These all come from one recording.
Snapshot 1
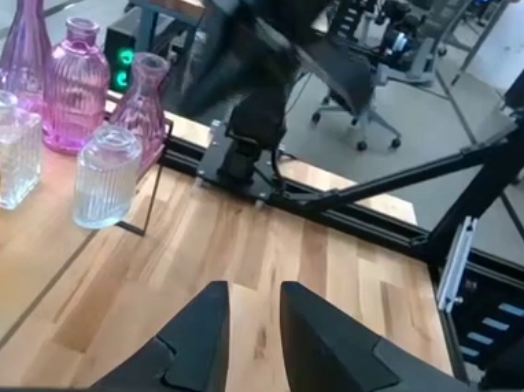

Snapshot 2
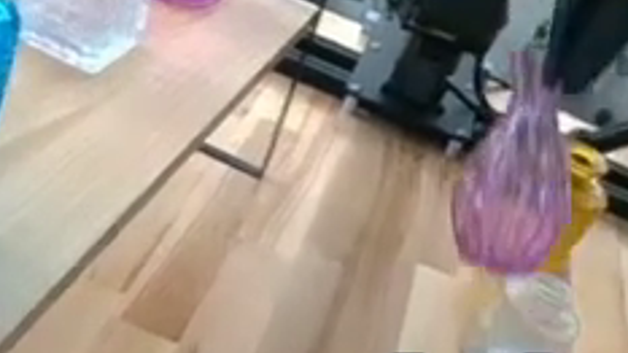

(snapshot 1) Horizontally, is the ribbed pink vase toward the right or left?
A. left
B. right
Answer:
A
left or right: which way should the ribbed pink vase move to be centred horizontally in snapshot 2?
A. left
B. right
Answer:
A
